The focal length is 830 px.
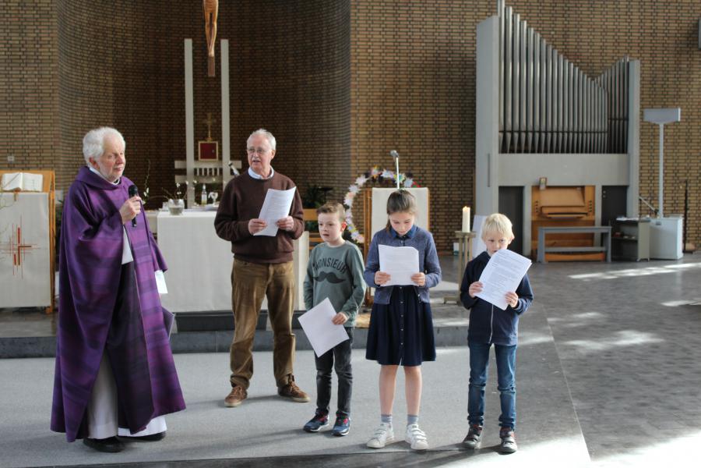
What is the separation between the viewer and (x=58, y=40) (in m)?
13.5

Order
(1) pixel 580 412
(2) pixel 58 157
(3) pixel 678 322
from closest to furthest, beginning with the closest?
1. (1) pixel 580 412
2. (3) pixel 678 322
3. (2) pixel 58 157

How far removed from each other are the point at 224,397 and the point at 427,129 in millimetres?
9730

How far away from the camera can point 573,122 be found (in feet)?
45.1

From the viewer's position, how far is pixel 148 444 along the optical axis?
4.26 metres

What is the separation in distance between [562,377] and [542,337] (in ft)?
4.37

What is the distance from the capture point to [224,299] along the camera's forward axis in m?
6.70

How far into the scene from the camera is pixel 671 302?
9.23 metres

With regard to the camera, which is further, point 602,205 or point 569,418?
point 602,205

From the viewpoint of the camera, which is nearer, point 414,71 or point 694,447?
point 694,447

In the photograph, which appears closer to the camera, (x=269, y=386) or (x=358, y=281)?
(x=358, y=281)

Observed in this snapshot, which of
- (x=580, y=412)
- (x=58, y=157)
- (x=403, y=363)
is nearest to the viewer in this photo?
(x=403, y=363)

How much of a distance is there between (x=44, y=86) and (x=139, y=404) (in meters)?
10.5

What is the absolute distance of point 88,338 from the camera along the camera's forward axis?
4133 mm

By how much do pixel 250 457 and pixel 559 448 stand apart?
1533mm

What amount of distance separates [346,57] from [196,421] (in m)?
10.7

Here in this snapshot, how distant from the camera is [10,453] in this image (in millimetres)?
4133

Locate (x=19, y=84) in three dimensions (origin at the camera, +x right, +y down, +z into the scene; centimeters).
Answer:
(-532, -240, 1330)

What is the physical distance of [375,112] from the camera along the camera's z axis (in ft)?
46.2

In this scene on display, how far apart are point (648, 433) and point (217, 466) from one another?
2377 mm

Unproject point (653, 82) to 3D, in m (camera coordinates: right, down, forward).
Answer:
(5.39, -2.69, 14.71)

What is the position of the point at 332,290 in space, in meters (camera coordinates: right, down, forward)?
(-0.10, 0.30, 4.46)

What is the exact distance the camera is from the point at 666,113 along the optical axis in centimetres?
1337
